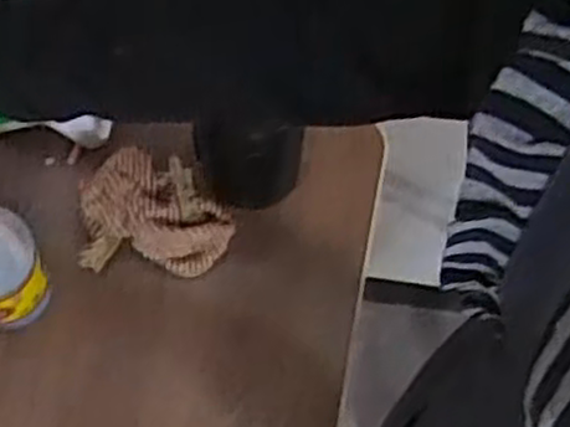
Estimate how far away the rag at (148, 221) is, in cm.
93.8
